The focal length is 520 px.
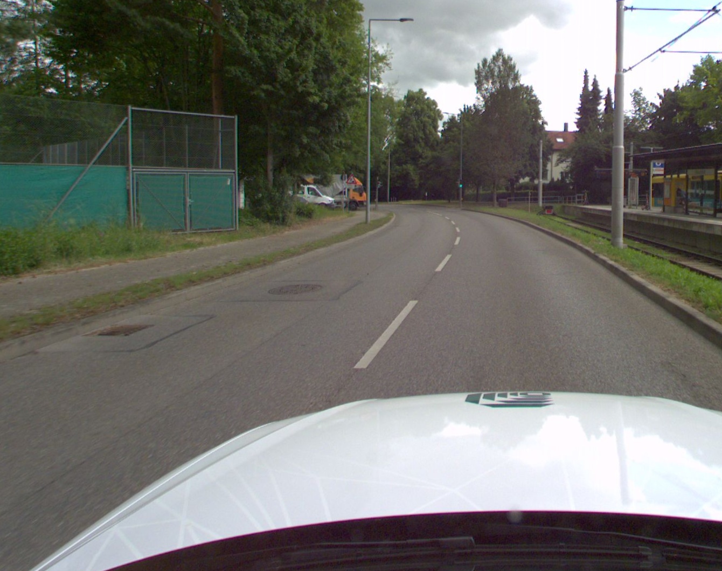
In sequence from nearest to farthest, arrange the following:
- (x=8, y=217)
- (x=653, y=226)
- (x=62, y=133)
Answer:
(x=8, y=217) < (x=653, y=226) < (x=62, y=133)

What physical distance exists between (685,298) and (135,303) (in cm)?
733

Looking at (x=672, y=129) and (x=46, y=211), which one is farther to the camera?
(x=672, y=129)

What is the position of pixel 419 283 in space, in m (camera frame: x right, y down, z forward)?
(1.07, -0.02, 9.30)

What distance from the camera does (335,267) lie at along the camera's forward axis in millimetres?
12115

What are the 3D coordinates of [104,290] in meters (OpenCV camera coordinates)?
(-3.65, -0.02, 9.31)

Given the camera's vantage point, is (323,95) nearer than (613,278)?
No

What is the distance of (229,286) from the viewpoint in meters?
10.1

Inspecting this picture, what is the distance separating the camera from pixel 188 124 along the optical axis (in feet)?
95.2

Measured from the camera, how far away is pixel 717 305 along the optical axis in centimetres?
591

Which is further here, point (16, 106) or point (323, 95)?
point (16, 106)

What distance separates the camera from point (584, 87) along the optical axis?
5797 cm

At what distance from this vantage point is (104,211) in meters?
17.9

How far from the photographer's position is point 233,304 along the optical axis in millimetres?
8536

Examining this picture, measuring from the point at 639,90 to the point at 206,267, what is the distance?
58622mm

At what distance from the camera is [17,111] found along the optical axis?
47.0 m

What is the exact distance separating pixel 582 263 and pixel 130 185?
14.0m

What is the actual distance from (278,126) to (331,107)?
252 cm

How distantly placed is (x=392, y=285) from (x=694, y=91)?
50.7 meters

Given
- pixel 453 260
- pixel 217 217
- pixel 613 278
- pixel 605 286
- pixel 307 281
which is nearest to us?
pixel 605 286

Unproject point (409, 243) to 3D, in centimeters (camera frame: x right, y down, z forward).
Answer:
(167, -133, 1741)

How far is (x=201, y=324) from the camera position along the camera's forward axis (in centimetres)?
733

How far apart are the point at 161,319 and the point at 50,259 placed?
4875 mm
